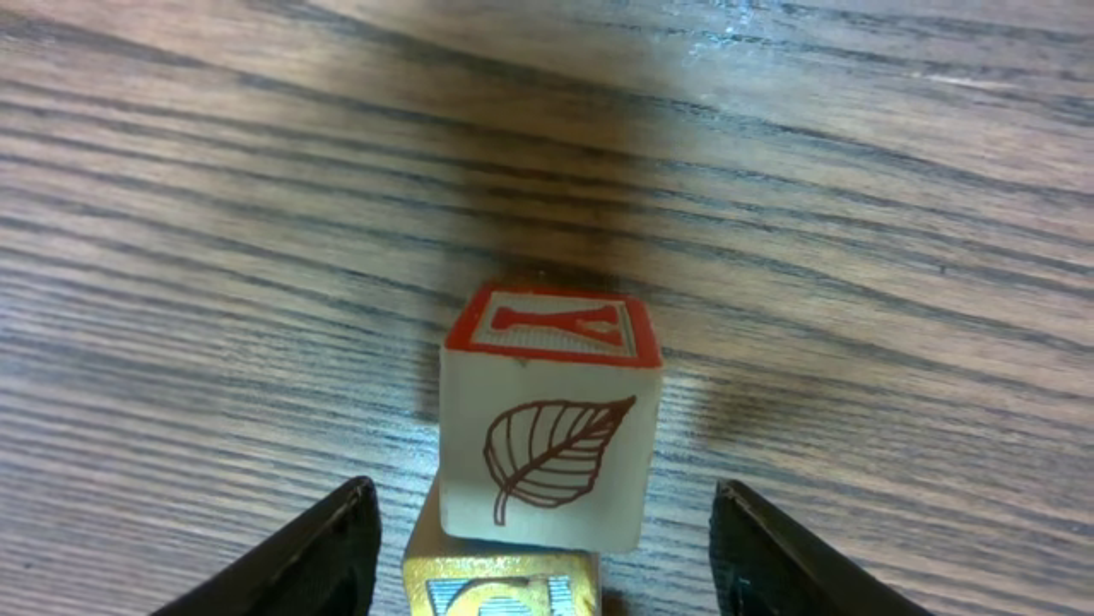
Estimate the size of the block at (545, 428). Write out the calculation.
Real size: about 3.9 cm
Opposite edges: (536, 542), (558, 292)
Size in the image = sqrt((558 - 536)^2 + (542 - 292)^2) = 251 px
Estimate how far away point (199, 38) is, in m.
0.091
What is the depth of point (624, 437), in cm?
7.4
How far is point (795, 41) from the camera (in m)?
0.084
